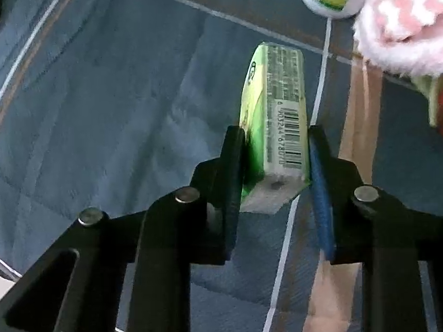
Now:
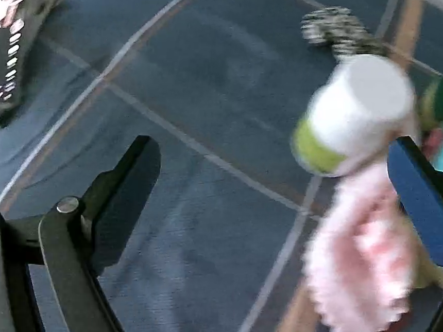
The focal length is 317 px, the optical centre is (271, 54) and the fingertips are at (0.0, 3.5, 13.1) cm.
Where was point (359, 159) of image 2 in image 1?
out of view
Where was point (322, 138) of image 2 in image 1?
out of view
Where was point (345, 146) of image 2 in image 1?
out of view
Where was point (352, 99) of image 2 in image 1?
out of view
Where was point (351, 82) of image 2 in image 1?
out of view
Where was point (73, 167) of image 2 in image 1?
[65, 56]
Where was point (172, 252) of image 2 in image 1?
[193, 123]
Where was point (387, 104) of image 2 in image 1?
out of view
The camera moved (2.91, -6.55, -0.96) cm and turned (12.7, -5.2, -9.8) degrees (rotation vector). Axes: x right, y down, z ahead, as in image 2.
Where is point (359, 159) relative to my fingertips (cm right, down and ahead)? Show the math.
Same point in image 1: out of view, so can't triangulate
Estimated depth ≈ 21.1 cm
Right of the camera ≈ 6.3 cm
Down from the camera ≈ 7.5 cm
Offset = (right, down, depth) - fingertips = (6.3, 7.5, 21.1) - (0.0, 3.5, 13.1) = (6.3, 4.0, 8.0) cm
Is that point where the fingertips would close? no
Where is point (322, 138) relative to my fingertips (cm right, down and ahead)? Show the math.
Same point in image 1: out of view, so can't triangulate
Estimated depth ≈ 20.7 cm
Right of the camera ≈ 3.5 cm
Down from the camera ≈ 5.6 cm
Offset = (right, down, depth) - fingertips = (3.5, 5.6, 20.7) - (0.0, 3.5, 13.1) = (3.5, 2.1, 7.6) cm
Is that point where the fingertips would close? no
